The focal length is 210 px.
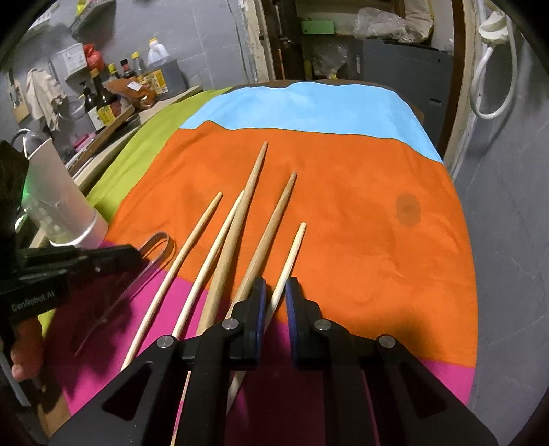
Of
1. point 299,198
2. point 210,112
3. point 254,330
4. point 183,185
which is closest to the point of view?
point 254,330

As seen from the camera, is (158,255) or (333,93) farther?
(333,93)

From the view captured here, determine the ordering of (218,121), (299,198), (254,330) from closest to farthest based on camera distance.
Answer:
(254,330)
(299,198)
(218,121)

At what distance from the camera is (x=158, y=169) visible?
22.2 cm

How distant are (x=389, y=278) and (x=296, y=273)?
57mm

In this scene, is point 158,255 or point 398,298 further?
point 158,255

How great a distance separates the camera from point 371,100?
0.240 meters

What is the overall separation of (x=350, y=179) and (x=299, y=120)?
4.66 inches

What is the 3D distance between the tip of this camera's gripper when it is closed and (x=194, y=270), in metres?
0.056

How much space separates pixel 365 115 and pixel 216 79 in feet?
1.983

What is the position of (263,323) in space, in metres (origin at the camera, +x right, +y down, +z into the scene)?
(-0.004, 0.043, 0.090)

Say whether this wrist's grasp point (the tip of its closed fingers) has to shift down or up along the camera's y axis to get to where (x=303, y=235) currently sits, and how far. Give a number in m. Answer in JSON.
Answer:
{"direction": "up", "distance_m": 0.032}

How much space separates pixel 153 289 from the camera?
13.2cm

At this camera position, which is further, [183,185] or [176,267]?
[183,185]

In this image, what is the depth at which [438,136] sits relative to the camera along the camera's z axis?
0.782 meters

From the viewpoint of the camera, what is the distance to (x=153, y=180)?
0.701ft

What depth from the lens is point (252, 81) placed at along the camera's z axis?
0.572m

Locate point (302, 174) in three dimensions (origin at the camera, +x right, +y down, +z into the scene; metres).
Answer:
(0.026, -0.048, 0.178)

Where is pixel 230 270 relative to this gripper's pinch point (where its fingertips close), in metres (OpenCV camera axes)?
(-0.028, -0.010, 0.004)

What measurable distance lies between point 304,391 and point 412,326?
0.223 ft

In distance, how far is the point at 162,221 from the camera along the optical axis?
174 mm

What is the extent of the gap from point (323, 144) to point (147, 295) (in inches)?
8.15

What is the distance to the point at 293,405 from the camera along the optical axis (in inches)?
3.05

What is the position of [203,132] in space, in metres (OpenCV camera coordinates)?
(-0.090, -0.126, 0.245)

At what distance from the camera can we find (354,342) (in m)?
0.070

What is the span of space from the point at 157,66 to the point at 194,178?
633 mm

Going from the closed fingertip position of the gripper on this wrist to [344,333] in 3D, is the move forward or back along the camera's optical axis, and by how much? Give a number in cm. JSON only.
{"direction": "back", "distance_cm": 5.7}
